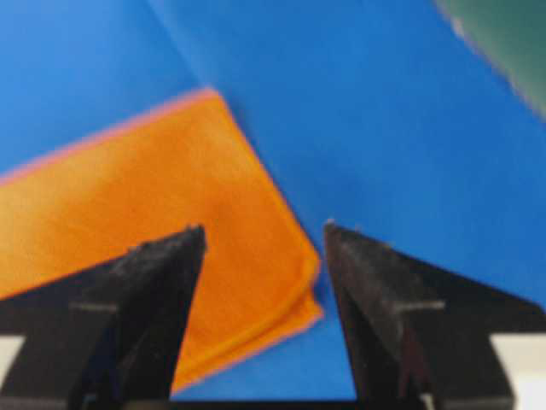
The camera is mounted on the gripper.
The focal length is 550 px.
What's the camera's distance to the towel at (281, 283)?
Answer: Somewhere near 11.6 in.
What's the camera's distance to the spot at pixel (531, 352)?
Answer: Somewhere near 3.0 in.
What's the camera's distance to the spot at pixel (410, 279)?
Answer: Somewhere near 3.9 in.
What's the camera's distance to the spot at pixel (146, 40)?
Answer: Somewhere near 14.3 in.
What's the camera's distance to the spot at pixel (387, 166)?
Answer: Somewhere near 12.6 in.
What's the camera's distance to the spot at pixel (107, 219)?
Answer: Somewhere near 12.2 in.
